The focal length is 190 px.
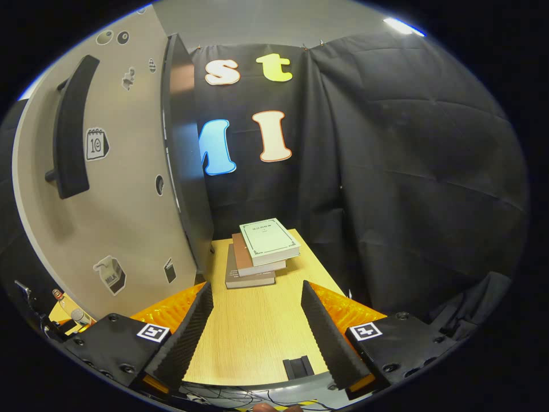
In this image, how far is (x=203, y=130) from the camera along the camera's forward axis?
0.674m

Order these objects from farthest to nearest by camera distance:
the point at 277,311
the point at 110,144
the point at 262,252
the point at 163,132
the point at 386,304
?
the point at 386,304, the point at 262,252, the point at 277,311, the point at 163,132, the point at 110,144

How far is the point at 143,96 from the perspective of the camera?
197mm

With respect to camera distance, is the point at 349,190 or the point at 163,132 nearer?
the point at 163,132

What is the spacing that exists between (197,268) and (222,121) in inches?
26.57

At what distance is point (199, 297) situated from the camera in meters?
0.107

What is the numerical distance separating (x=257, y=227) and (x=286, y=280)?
26.4cm

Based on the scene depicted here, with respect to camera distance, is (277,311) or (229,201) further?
(229,201)

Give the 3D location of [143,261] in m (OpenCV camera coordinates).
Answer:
(-0.180, 0.089, 0.194)

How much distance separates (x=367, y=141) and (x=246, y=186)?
580 mm

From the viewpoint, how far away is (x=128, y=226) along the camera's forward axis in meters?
0.174

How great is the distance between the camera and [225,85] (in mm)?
664

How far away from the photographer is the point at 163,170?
1.014ft

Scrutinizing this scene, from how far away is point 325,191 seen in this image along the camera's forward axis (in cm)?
83.9

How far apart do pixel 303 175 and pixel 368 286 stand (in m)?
0.680

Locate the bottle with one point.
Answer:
(72,309)

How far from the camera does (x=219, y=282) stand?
0.527 metres

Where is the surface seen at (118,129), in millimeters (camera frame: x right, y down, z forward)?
(-194, -115, 146)
